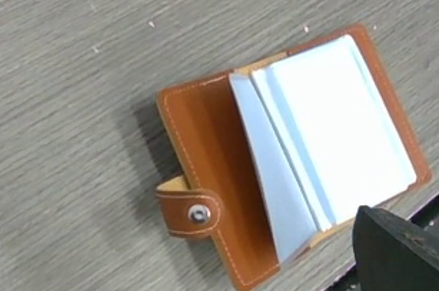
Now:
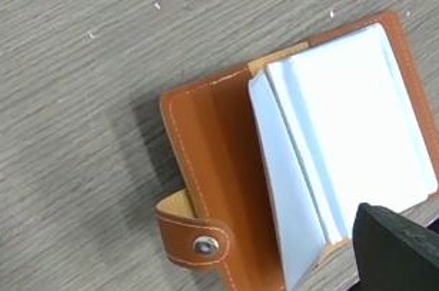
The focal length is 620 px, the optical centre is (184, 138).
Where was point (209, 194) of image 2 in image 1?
[204, 178]
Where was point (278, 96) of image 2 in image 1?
[263, 98]
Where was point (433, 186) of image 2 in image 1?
[413, 178]
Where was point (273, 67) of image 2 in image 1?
[257, 74]
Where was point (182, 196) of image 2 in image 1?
[180, 179]
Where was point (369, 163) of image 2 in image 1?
[352, 158]
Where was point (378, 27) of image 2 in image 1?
[348, 38]
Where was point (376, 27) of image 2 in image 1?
[347, 38]
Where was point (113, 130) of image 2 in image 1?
[118, 131]
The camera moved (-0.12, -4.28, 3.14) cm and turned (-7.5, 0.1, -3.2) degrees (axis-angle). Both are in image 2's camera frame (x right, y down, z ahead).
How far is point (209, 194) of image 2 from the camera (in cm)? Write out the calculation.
Same point in image 1: (204, 178)
Lens distortion: small
With the camera's turn undone = (204, 178) rotated by (7.5, -0.1, 3.2) degrees = (203, 98)
Shift in y = 98 − 194 = -96 px
Pixels from centre = 98 − 138 = -40 px
Depth = (focal length × move down − pixels from centre × move ahead) / shift = (620 × (-4.28) − (-40) × 3.14) / (-96) = (-2653.6 − (-125.6)) / (-96) = -2528 / (-96) = 26.3 cm
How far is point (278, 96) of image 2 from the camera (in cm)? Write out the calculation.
Same point in image 1: (263, 98)
Lens distortion: small
With the camera's turn undone = (263, 98) rotated by (7.5, -0.1, 3.2) degrees = (268, 20)
Shift in y = 20 − 96 = -76 px
Pixels from centre = 20 − 138 = -118 px
Depth = (focal length × move down − pixels from centre × move ahead) / shift = (620 × (-4.28) − (-118) × 3.14) / (-76) = (-2653.6 − (-370.52)) / (-76) = -2283.08 / (-76) = 30.0 cm
